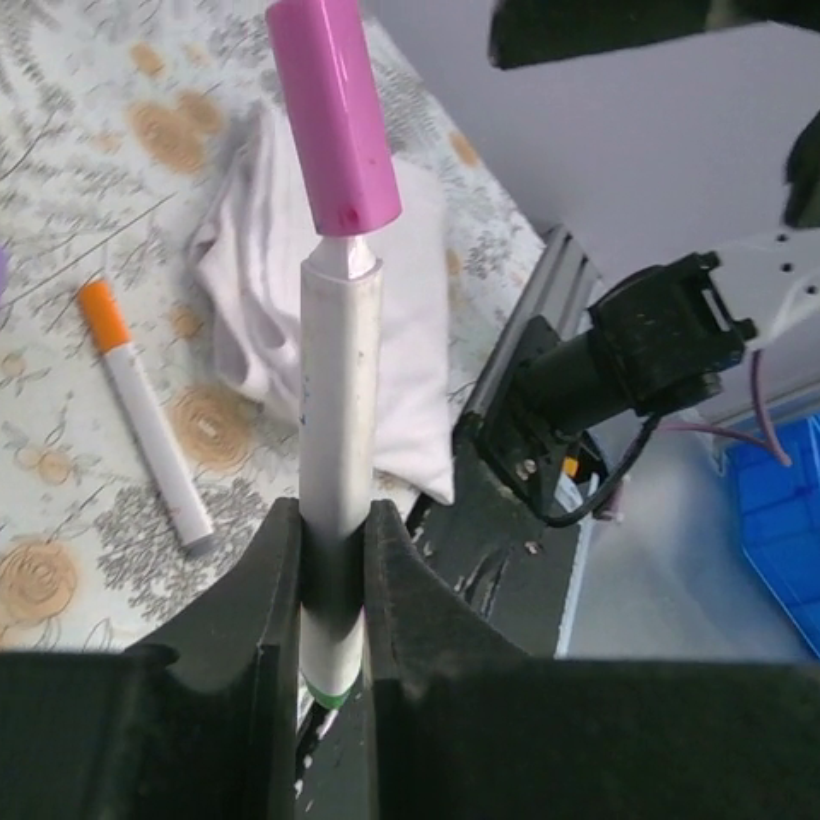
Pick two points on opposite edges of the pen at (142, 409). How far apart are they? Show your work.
Real span: about 12.2 cm
Endpoints: (88, 284), (205, 553)
Span in pixels = sqrt((205 - 88)^2 + (553 - 284)^2) = 293 px
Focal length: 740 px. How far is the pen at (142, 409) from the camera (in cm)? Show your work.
Depth = focal length * real span / span in pixels = 740 * 12.2 / 293 = 30.8 cm
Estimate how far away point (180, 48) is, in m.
0.440
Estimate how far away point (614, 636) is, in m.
0.490
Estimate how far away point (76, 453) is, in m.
0.278
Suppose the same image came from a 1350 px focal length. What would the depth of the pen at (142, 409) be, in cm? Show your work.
Depth = focal length * real span / span in pixels = 1350 * 12.2 / 293 = 56.2 cm
